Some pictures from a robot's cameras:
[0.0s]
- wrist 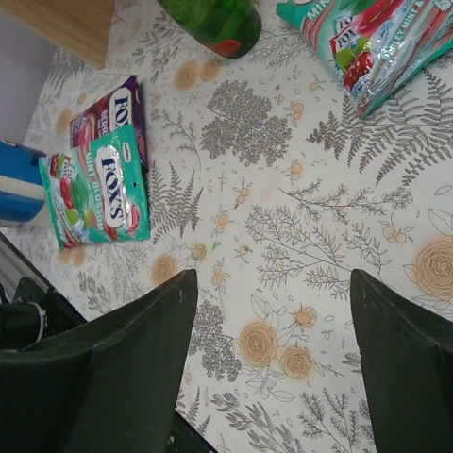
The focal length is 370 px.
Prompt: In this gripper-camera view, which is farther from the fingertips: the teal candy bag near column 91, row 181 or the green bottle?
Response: the teal candy bag

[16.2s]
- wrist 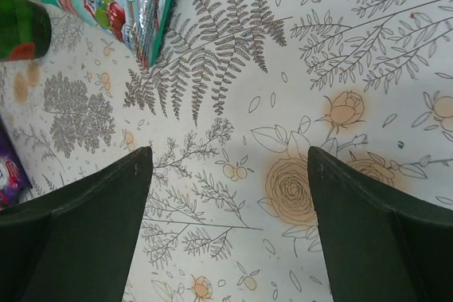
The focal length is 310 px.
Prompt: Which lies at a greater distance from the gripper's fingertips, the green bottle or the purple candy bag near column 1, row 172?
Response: the purple candy bag

